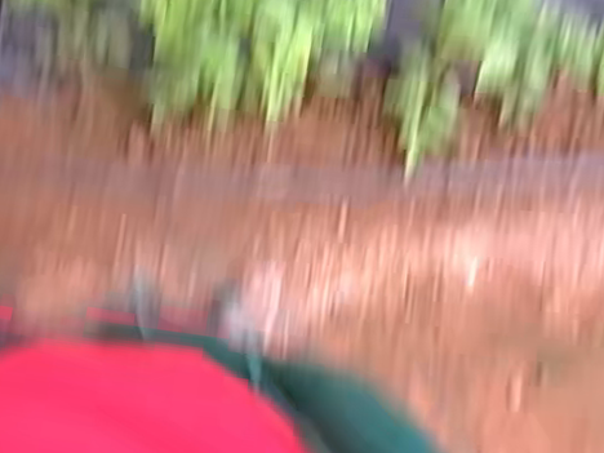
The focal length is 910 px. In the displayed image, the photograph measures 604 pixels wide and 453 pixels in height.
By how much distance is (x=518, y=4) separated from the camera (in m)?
1.226

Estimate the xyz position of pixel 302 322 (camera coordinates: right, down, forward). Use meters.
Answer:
(-0.004, 0.137, 1.367)

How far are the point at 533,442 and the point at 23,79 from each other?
0.946 m

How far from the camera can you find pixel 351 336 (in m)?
1.402

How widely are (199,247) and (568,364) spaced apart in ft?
1.995

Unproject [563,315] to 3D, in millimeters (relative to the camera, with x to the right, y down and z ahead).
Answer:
(387, 129, 1456)

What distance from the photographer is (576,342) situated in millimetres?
1474

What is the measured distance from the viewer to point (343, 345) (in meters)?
1.400

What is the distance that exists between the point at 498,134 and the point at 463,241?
0.545 feet

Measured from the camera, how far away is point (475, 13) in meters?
1.227

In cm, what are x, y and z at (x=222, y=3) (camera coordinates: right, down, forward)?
(-9.7, -26.9, 107.3)

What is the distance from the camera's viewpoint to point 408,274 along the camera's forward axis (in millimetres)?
1391

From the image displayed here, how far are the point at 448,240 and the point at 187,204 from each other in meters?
0.390

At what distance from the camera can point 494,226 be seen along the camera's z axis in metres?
1.385

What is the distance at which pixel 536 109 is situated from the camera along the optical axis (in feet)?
4.582

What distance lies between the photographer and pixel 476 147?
1375mm
